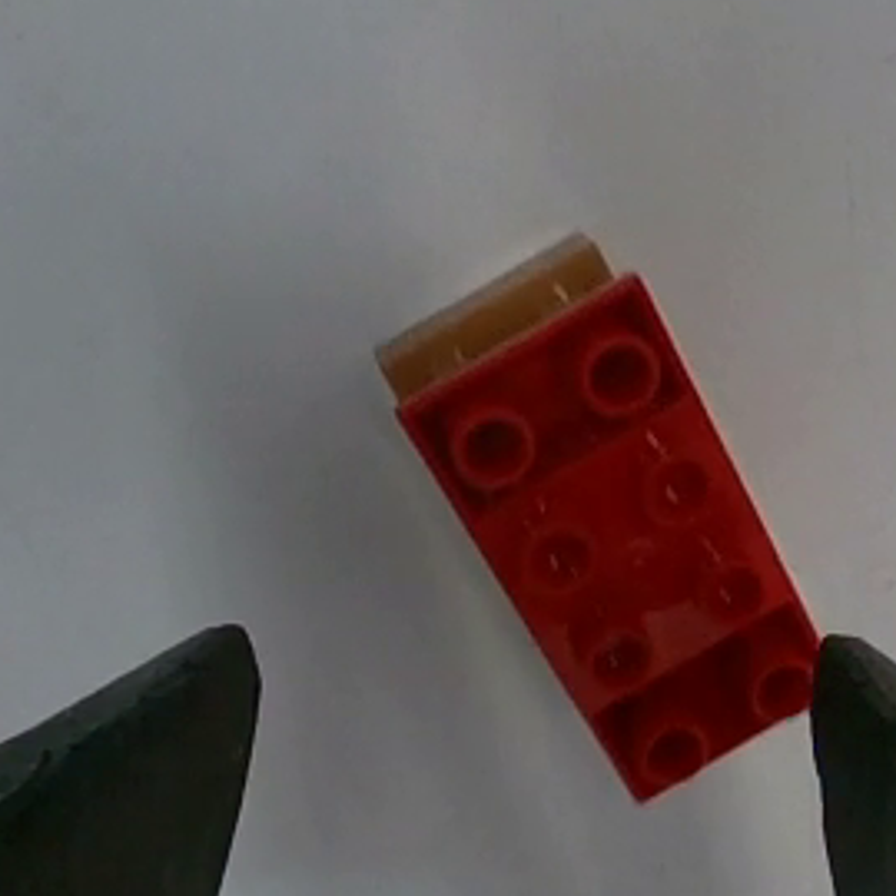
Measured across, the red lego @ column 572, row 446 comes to 0.030 metres.
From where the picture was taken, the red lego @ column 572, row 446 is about 0.150 metres away.
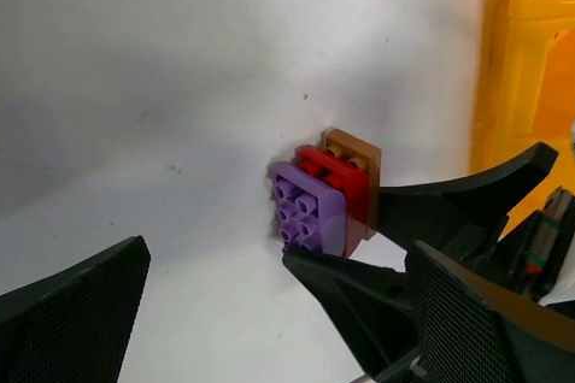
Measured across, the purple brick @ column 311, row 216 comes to 0.036 metres.
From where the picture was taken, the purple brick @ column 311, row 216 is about 0.237 metres away.
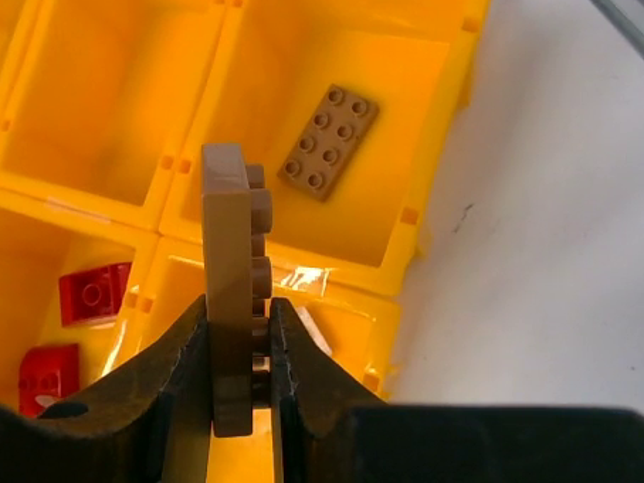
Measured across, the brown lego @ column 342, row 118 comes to 0.032 metres.
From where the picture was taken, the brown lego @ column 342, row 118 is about 0.320 metres away.
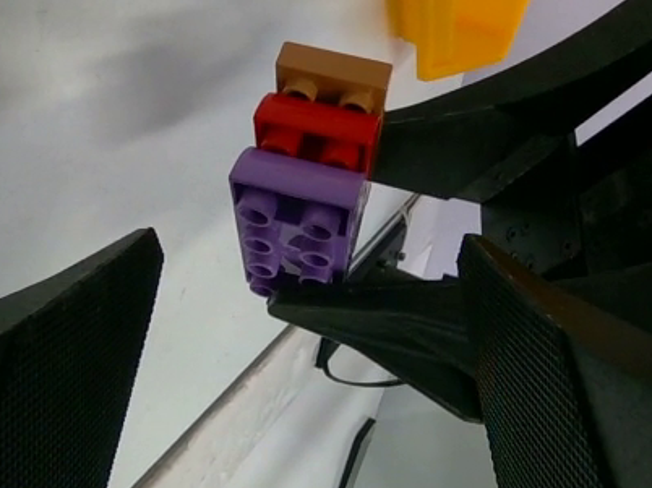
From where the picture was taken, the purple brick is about 0.162 metres away.
